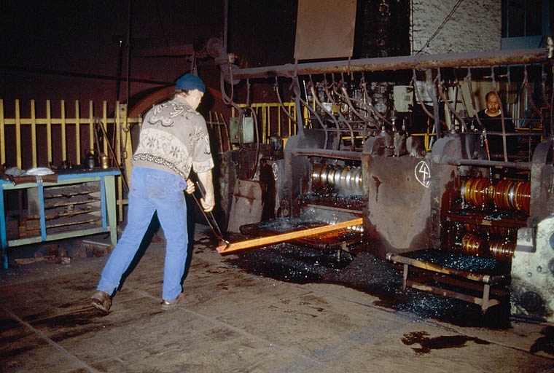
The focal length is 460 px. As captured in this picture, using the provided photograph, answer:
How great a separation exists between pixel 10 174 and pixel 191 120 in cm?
330

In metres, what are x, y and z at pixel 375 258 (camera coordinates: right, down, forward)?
(1.39, 1.01, 6.46)

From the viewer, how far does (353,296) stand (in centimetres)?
525

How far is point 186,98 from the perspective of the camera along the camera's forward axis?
5012 millimetres

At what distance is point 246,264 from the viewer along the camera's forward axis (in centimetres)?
658

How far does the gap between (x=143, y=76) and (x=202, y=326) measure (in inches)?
290

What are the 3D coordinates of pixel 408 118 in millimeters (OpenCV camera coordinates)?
(4448, -2304, 15586)

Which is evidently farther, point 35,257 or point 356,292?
point 35,257

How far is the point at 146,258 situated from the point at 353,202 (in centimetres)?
328

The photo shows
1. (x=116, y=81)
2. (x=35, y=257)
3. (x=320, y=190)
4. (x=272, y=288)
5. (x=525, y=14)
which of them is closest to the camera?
(x=272, y=288)

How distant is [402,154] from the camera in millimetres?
6402

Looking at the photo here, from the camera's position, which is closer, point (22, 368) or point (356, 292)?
point (22, 368)

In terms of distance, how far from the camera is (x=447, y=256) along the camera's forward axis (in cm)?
533

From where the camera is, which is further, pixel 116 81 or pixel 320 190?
pixel 116 81

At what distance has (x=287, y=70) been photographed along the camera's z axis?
7.39 m

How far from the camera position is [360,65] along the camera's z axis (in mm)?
6520

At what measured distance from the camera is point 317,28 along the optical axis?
7312 millimetres

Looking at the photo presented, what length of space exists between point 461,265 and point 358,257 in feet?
5.27

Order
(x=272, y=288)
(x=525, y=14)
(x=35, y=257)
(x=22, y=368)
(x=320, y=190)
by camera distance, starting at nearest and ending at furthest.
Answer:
(x=22, y=368) < (x=272, y=288) < (x=35, y=257) < (x=320, y=190) < (x=525, y=14)

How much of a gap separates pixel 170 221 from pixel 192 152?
0.76 meters

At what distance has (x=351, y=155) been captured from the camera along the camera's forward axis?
6797 mm

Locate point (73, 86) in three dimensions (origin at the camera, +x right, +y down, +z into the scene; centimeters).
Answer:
(-407, -201, 925)

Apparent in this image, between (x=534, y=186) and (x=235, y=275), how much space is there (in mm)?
3684
